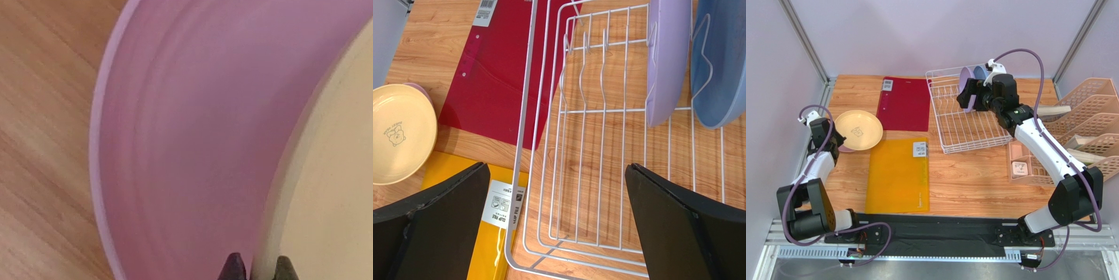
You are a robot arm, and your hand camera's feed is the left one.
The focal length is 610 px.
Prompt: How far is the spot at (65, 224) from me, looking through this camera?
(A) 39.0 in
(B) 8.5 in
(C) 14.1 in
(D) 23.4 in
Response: B

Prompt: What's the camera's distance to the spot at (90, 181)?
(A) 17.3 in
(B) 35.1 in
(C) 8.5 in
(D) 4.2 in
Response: C

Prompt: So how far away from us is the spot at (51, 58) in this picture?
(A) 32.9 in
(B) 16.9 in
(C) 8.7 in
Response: C

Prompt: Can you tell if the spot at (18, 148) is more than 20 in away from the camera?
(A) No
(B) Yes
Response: A

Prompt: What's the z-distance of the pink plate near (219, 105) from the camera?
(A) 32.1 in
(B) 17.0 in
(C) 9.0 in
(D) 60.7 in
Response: C

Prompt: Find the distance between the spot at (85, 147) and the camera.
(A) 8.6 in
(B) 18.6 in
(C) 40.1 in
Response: A

